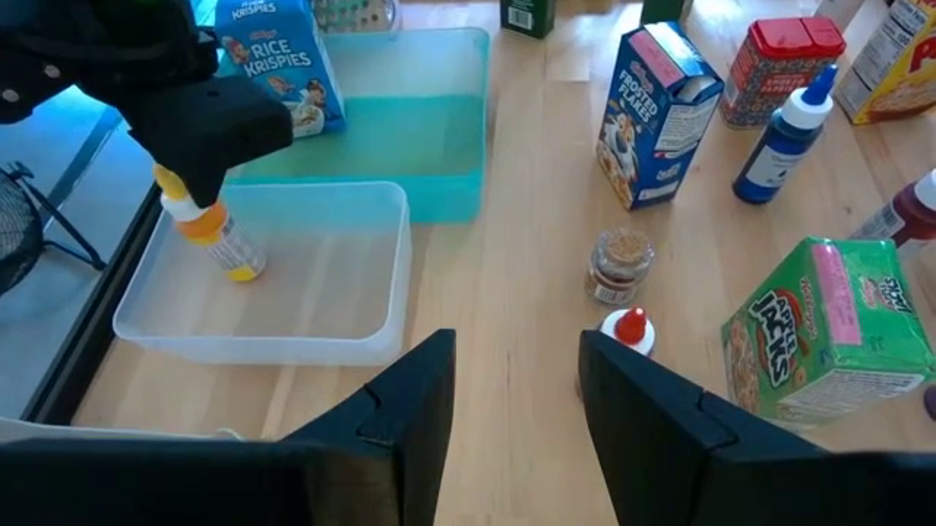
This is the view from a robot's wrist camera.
Suppose you stand behind the camera facing the same way. Which shoulder, left or right, is the little jar @ (x=622, y=263) farther from?
Left.

If air were blown at the blue bottle @ (x=784, y=132) from the outside inward toward the photo's middle, which way would the blue bottle @ (x=784, y=132) be pushed, left or right?
Left.

If a sideways scanning beam hits the small yellow bottle @ (x=223, y=244) after the blue bottle @ (x=784, y=132), is it travelling toward the right or left?
Left.

For a narrow frame that holds only half the photo, left or right, which half should go in so the little jar @ (x=622, y=263) is included?
Right.

To make space for a caption beside the small yellow bottle @ (x=223, y=244), away from the red bottle @ (x=629, y=329), should the image be padded on the right or left edge?
Left.

